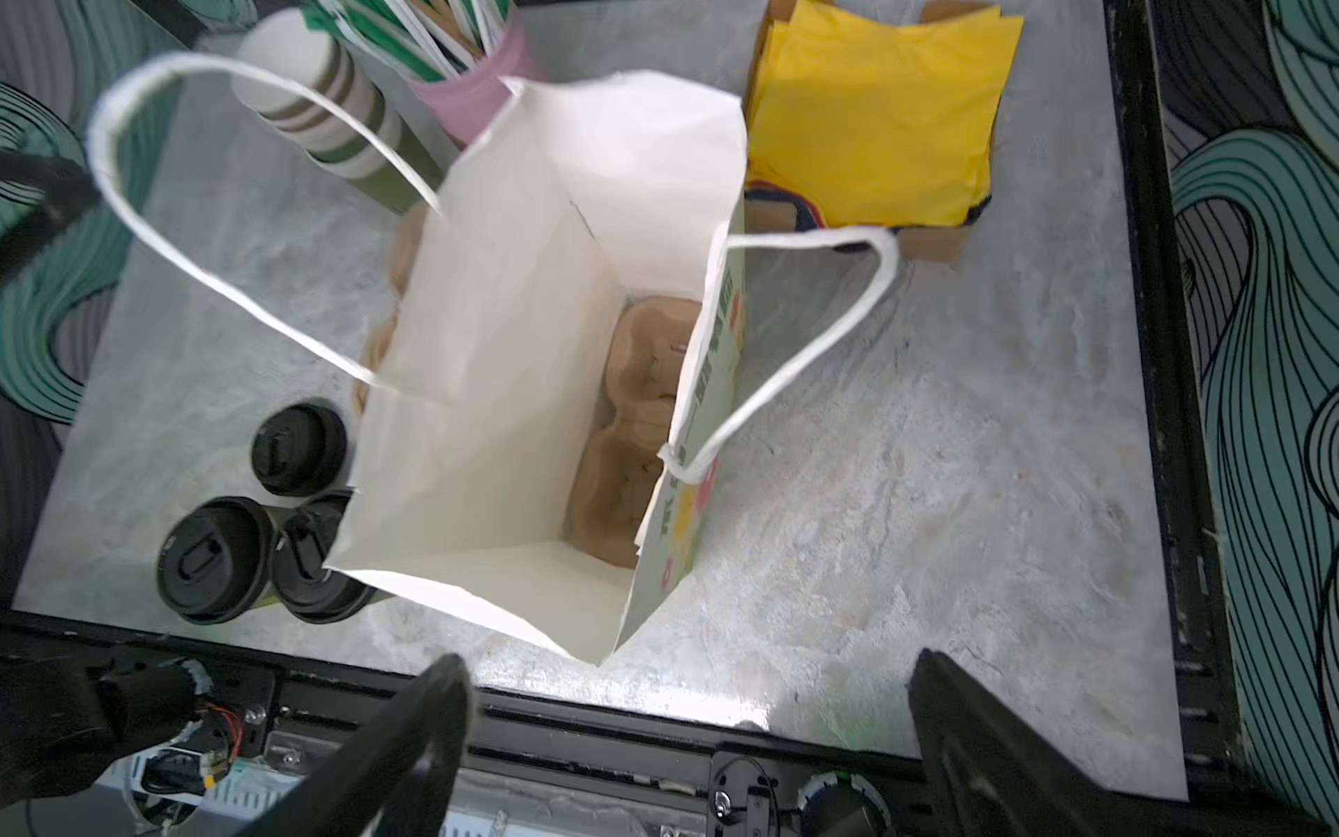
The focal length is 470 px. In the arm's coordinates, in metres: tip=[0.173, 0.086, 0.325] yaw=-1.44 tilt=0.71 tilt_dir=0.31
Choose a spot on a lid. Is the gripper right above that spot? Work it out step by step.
Lid: pixel (216, 547)
Going straight down, the gripper lands at: (740, 564)
Error right in the picture ≈ -0.386 m
Error up in the picture ≈ 0.017 m
Picture right, in the arm's axes = (cos(yaw), sin(yaw)) = (cos(-1.44), sin(-1.44)) = (0.130, -0.991)
Picture up, in the arm's axes = (-sin(yaw), cos(yaw)) = (0.991, 0.130)
Move = error right * picture right + error up * picture up = -0.386 * (0.130, -0.991) + 0.017 * (0.991, 0.130) = (-0.033, 0.385) m
Target = tip + move = (0.173, 0.086) + (-0.033, 0.385) = (0.140, 0.471) m
Length of the move = sqrt((-0.033)^2 + 0.385^2) = 0.386 m
Lined up (within 0.02 m)? 0.386 >= 0.02, so no
